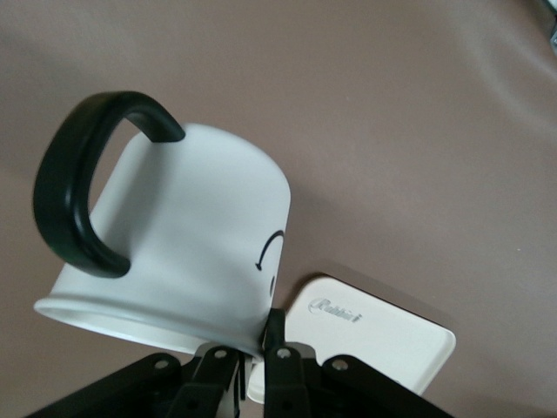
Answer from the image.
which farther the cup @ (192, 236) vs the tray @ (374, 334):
the tray
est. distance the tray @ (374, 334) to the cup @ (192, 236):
469 mm
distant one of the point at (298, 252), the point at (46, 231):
the point at (298, 252)
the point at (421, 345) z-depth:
553 mm
